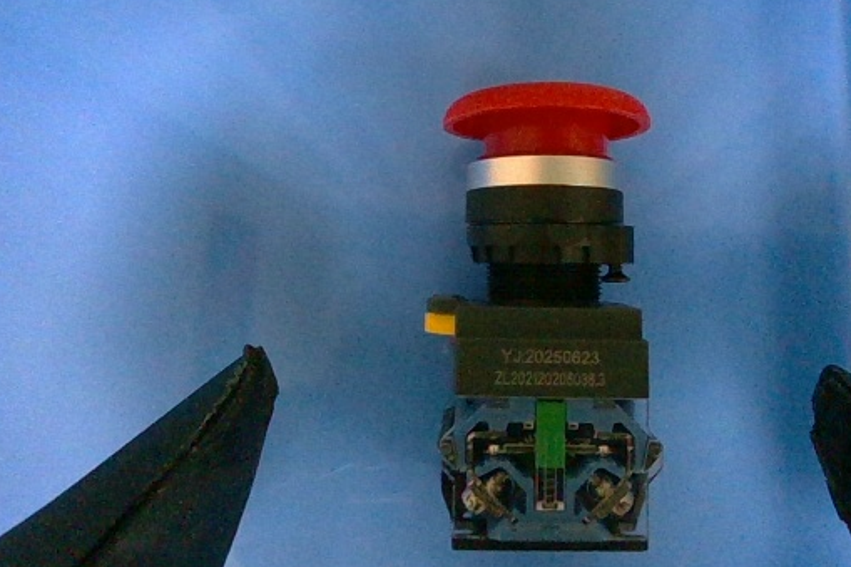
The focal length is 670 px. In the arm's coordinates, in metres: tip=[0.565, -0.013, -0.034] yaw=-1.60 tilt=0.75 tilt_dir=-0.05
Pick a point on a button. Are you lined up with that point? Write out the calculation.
Button: at (549, 311)
Spot straight below the gripper: (527, 359)
Offset right in the image ≈ 0.004 m
Offset up in the image ≈ 0.007 m
Image right, in the arm's axes = (cos(yaw), sin(yaw)) = (cos(-1.60), sin(-1.60)) = (-0.029, -1.000)
Image up, in the arm's axes = (-sin(yaw), cos(yaw)) = (1.000, -0.029)
Move = offset right × image right + offset up × image up = 0.004 × (-0.029, -1.000) + 0.007 × (1.000, -0.029) = (0.007, -0.004) m
New position = tip + move = (0.565, -0.013) + (0.007, -0.004) = (0.572, -0.017) m
Length of the move = √(0.007² + (-0.004)²) = 0.008 m
Lined up (within 0.02 m)? 0.008 < 0.02, so yes
